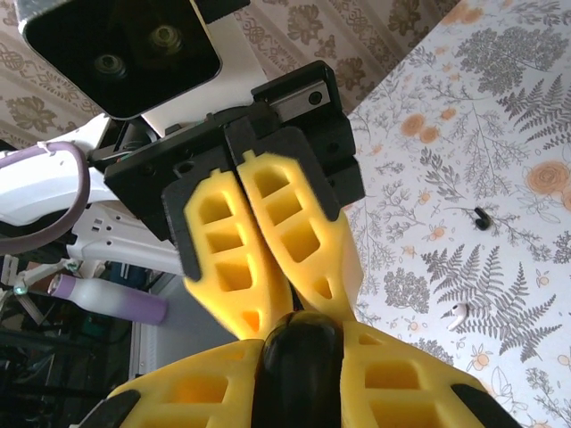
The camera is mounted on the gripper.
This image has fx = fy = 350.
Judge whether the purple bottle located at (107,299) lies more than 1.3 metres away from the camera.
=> no
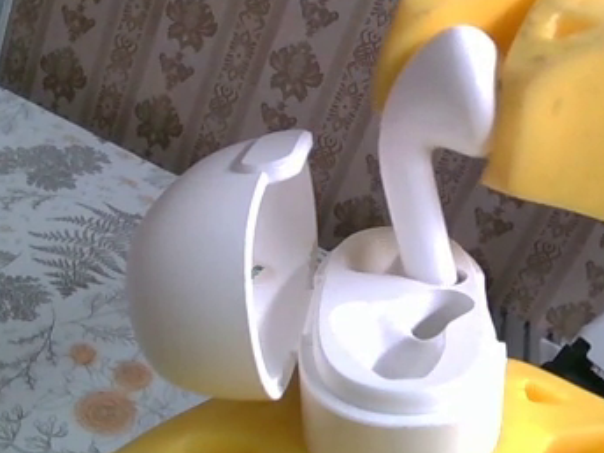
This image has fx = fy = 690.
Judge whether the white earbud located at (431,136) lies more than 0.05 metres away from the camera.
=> yes
